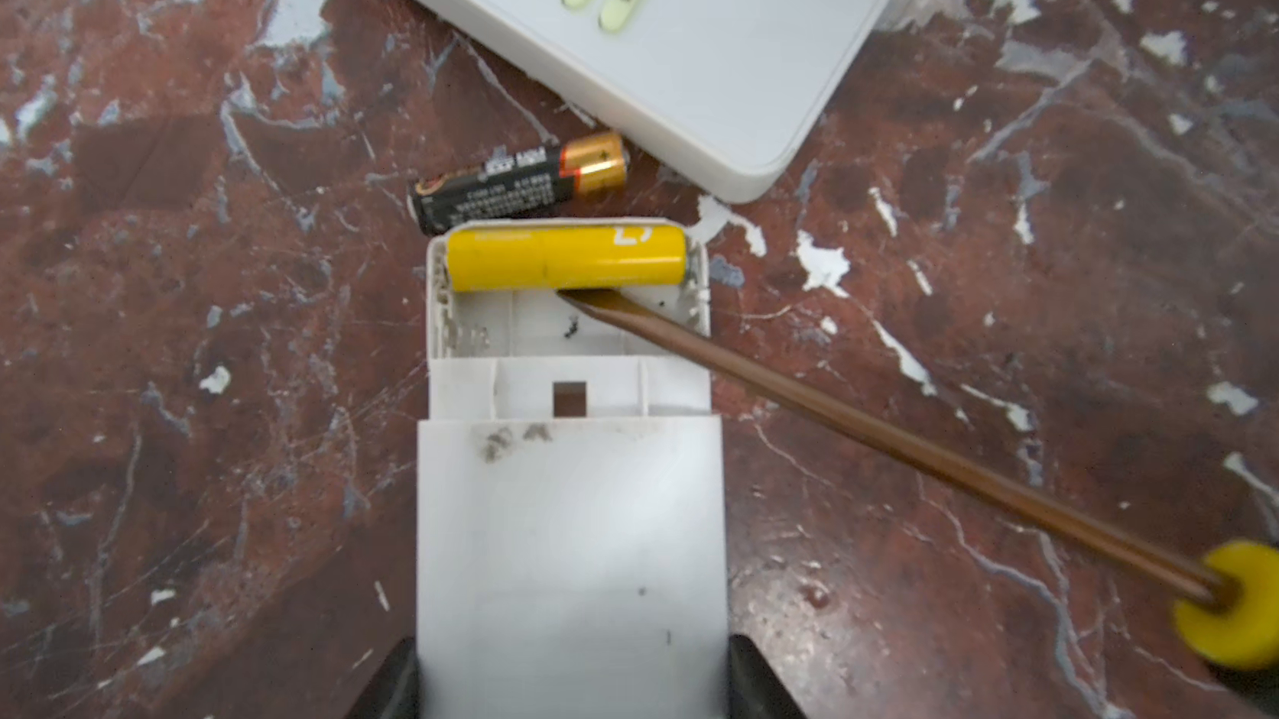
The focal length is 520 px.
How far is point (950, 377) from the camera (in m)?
0.102
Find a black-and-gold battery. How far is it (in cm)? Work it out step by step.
Location: (517, 176)
Endpoints: (410, 209), (628, 156)
Size in pixels = √((628 - 410)² + (209 - 156)²) = 224 px
Actual size ≈ 4.3 cm
Distance from the camera = focal length · actual size / size in pixels = 520 · 4.3 / 224 = 10.0 cm
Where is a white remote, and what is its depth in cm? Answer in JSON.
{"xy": [569, 539], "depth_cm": 8.4}
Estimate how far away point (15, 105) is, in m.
0.114
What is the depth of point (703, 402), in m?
0.091
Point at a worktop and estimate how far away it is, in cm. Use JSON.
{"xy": [90, 316], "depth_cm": 11.0}
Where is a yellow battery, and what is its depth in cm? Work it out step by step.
Location: (566, 257)
Endpoints: (446, 261), (686, 254)
Size in pixels = √((686 - 446)² + (261 - 254)²) = 240 px
Actual size ≈ 4.3 cm
Distance from the camera = focal length · actual size / size in pixels = 520 · 4.3 / 240 = 9.3 cm
